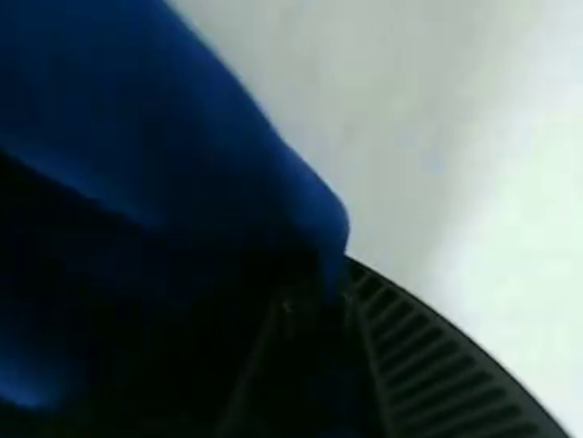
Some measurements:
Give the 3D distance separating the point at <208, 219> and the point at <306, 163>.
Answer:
2.2 centimeters
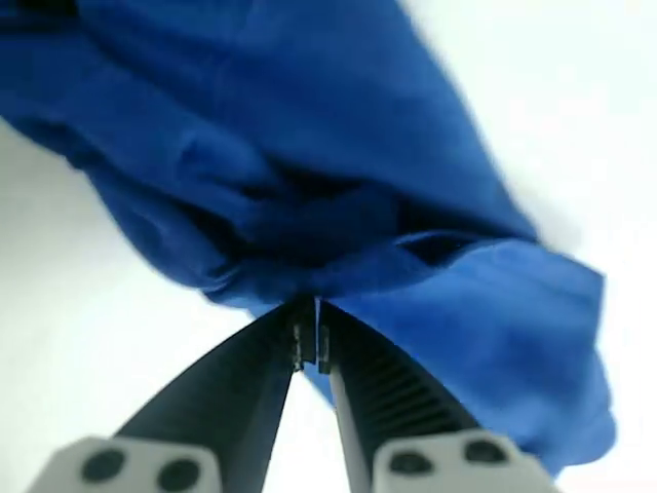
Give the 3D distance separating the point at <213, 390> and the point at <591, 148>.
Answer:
16.1 centimeters
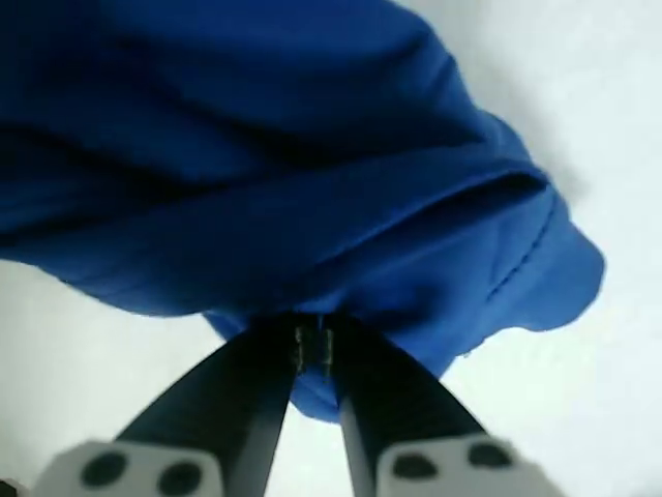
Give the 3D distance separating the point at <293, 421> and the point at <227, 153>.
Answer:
11.5 centimeters
